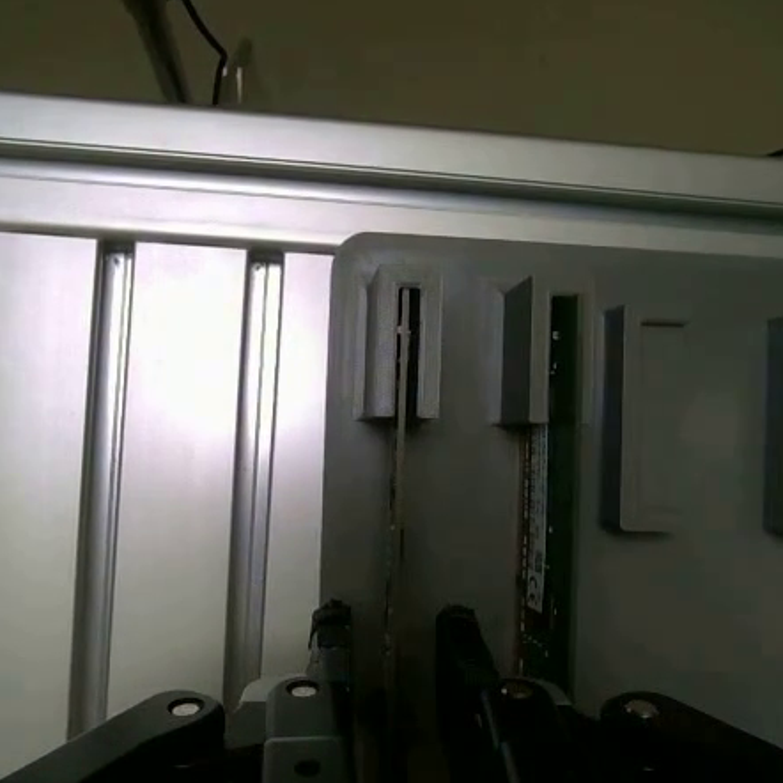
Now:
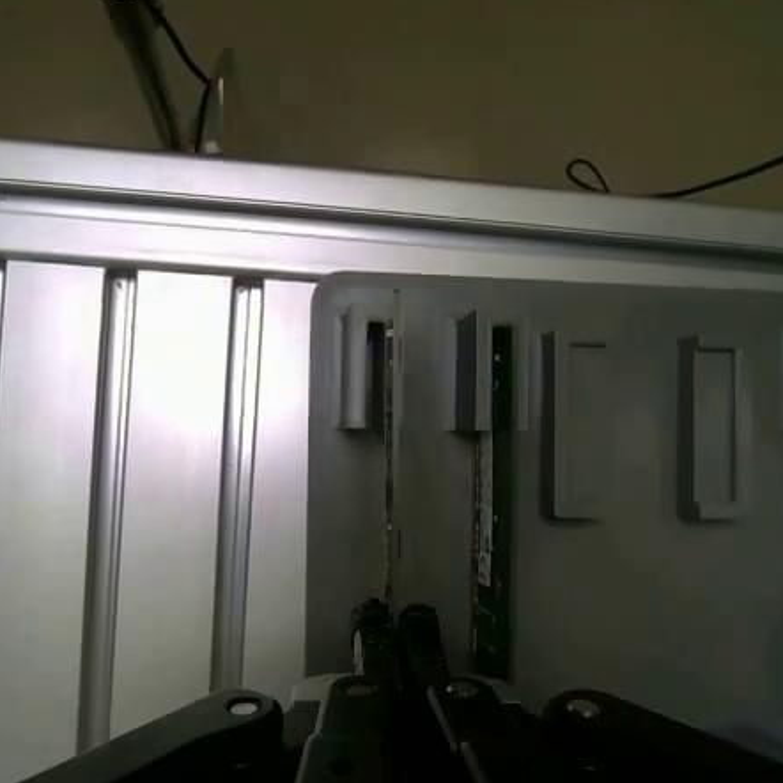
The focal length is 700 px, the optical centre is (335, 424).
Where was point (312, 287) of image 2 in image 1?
[335, 257]
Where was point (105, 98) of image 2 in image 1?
[127, 90]
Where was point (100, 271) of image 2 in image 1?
[92, 244]
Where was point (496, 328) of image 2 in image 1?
[557, 298]
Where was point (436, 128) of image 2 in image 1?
[467, 117]
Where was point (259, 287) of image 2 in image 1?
[278, 263]
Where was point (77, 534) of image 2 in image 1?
[63, 543]
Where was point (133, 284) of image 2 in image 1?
[131, 258]
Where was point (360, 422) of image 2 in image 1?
[387, 410]
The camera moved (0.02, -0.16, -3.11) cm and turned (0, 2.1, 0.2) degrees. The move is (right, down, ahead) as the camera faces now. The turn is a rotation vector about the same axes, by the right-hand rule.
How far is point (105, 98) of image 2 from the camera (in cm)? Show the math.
Match in image 1: (127, 90)
Lens distortion: small
Without the rotation = (127, 90) rotated by (0, -2.1, -0.2) degrees = (98, 87)
Parallax in y = 87 − 98 = -11 px
Pixels from centre = 87 − 424 = -337 px
Depth = (focal length × move down − pixels from centre × move ahead) / parallax = (700 × (-0.16) − (-337) × (-3.11)) / (-11) = (-112 − 1048.07) / (-11) = -1160.07 / (-11) = 105.5 cm
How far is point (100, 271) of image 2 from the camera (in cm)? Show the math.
Match in image 1: (92, 244)
Lens distortion: small
Without the rotation = (92, 244) rotated by (0, -2.1, -0.2) degrees = (62, 242)
Parallax in x = 62 − 100 = -38 px
Pixels from centre = 62 − 335 = -273 px
Depth = (focal length × move right − pixels from centre × move ahead) / parallax = (700 × 0.02 − (-273) × (-3.11)) / (-38) = (14 − 849.03) / (-38) = -835.03 / (-38) = 22.0 cm
